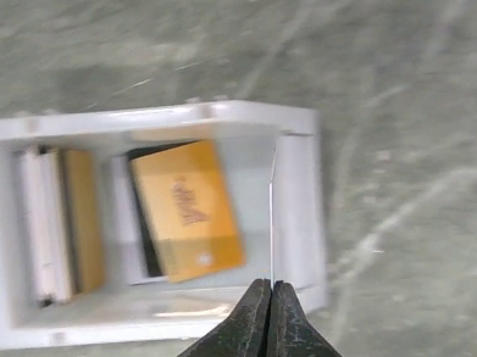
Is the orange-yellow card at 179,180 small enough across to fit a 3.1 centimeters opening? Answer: nope
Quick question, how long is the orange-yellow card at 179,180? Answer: 8.6 centimeters
